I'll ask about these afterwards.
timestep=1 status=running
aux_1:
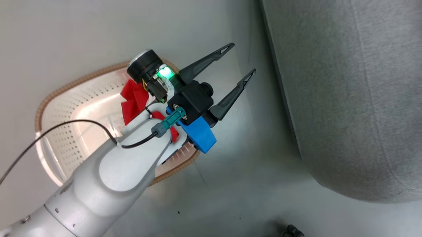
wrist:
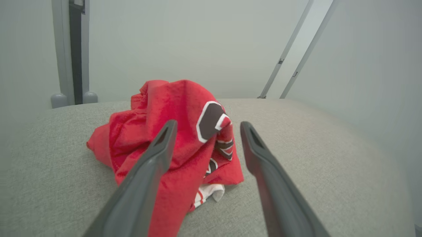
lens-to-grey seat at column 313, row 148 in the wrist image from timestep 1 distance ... 14.4 in
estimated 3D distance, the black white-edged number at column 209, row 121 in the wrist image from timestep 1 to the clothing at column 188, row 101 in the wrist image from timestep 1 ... 1.2 in
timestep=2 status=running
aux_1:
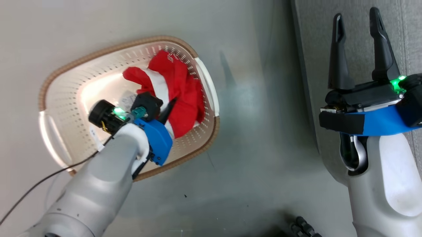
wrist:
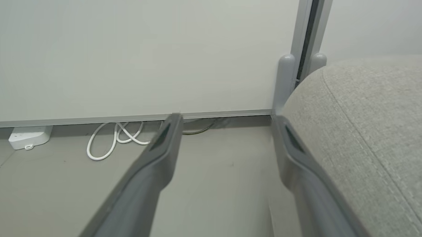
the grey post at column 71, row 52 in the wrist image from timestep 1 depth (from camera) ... 16.5 in
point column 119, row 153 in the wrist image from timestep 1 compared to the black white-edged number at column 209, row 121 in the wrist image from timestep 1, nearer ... The black white-edged number at column 209, row 121 in the wrist image from timestep 1
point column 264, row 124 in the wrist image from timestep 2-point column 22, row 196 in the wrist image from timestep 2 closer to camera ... Point column 22, row 196 in the wrist image from timestep 2
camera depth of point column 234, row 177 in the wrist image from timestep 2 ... 21.6 in
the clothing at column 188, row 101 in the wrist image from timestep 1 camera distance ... 5.5 in
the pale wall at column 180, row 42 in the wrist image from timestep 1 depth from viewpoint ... 23.1 in
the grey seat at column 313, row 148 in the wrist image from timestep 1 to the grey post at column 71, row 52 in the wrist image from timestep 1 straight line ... 26.1 in
